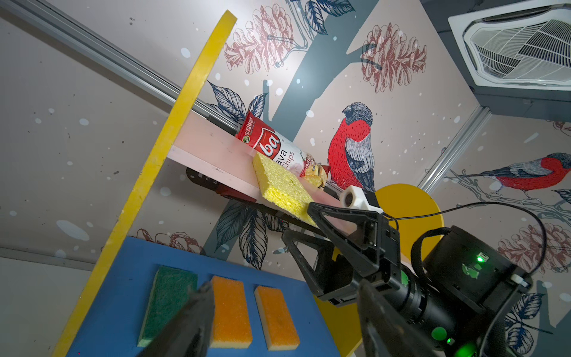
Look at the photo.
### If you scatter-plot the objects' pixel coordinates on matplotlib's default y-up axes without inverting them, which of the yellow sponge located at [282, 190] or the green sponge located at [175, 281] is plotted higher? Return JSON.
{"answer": "the green sponge"}

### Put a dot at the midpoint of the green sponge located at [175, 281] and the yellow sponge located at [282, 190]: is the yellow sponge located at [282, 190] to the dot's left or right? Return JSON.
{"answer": "right"}

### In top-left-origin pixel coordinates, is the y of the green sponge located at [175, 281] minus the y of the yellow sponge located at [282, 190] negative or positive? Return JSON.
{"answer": "positive"}

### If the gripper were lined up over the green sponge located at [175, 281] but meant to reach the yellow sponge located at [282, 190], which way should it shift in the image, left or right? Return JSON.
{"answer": "right"}

